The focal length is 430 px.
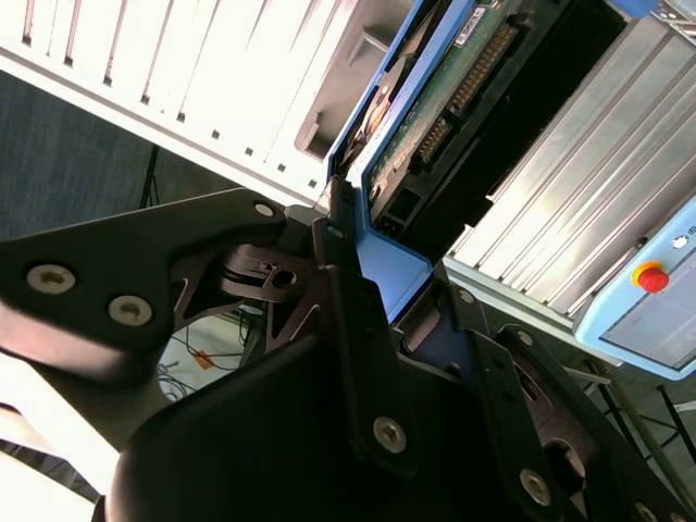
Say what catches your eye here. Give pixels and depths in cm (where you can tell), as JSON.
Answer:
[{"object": "disk", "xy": [435, 103]}, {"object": "blue rail", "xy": [397, 266], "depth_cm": 13.4}]

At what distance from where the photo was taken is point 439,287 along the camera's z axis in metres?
0.131

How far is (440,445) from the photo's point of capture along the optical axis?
0.253 feet

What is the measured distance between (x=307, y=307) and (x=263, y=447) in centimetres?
4.2

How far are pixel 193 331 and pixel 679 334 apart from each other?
1.357 m

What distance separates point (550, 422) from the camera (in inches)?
4.07

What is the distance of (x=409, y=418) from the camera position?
0.233ft

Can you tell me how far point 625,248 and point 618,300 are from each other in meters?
0.068

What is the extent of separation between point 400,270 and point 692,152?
0.517 meters

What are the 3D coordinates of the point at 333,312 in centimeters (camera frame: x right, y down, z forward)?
(-0.3, 1.1, 8.5)

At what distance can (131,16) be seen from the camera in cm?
41.5

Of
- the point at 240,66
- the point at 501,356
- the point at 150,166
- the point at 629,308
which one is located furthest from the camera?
the point at 150,166

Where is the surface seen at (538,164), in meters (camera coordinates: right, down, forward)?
(0.218, -0.106, 0.486)

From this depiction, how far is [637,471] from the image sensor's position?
9.0 cm

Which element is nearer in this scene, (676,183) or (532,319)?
(676,183)

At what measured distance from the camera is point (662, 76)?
43.5 centimetres

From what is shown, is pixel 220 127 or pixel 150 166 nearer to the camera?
pixel 220 127

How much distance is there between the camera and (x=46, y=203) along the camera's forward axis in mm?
1441
